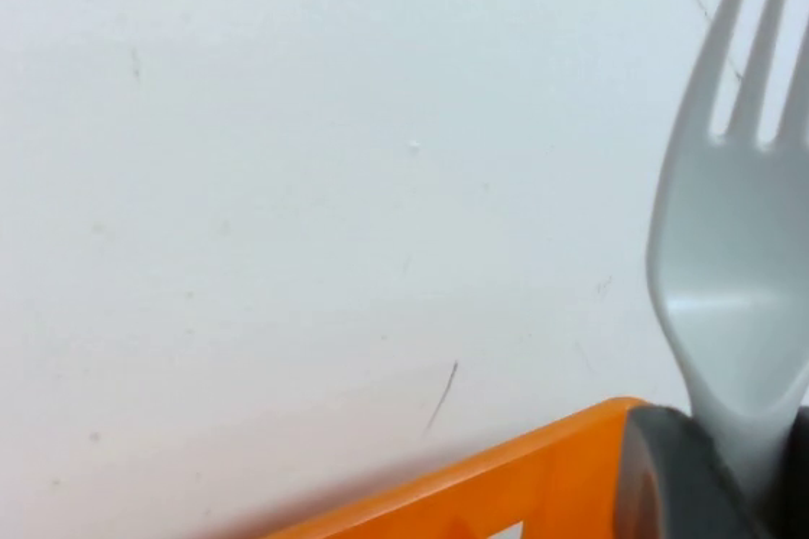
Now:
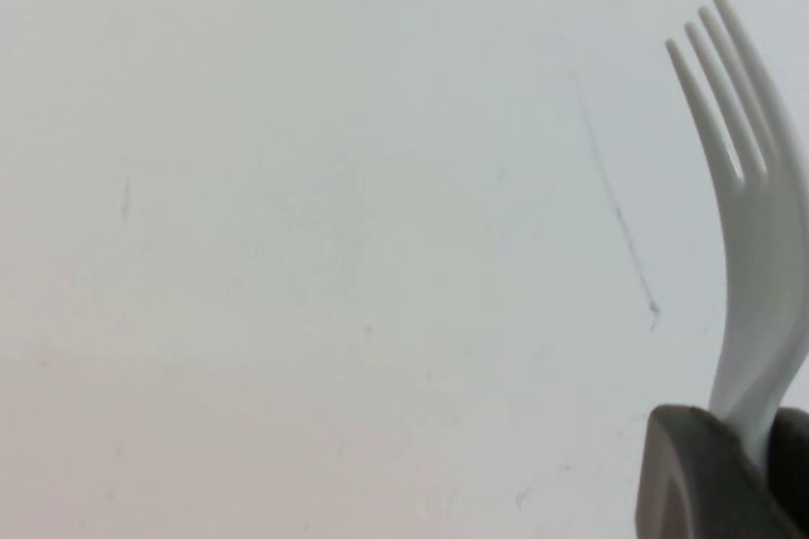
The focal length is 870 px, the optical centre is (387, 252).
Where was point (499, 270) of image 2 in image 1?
[546, 75]
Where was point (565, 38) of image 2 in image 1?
out of view
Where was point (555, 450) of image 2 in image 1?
[637, 243]
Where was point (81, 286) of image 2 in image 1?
[111, 161]
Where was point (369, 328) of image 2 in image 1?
[411, 156]
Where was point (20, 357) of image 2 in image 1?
[72, 233]
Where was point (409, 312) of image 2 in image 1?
[452, 134]
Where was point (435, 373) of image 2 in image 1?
[491, 188]
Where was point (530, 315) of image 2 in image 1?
[590, 115]
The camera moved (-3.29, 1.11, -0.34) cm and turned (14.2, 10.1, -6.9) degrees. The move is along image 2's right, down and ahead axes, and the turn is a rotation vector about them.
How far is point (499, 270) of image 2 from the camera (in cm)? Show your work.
Match in image 1: (546, 75)
Lens distortion: small
Without the rotation = (546, 75) rotated by (-14.2, -10.1, 6.9) degrees = (396, 305)
Disparity in x = 396 - 499 = -103 px
Pixels from centre = 396 - 387 = 9 px
Depth = (focal length * move right - pixels from centre * move ahead) / disparity = (870 * (-3.29) - 9 * (-0.34)) / (-103) = (-2862.3 - (-3.06)) / (-103) = -2859.24 / (-103) = 27.8 cm
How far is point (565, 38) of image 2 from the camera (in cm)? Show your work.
Match in image 1: out of view, so can't triangulate
Estimated depth: about 26.3 cm
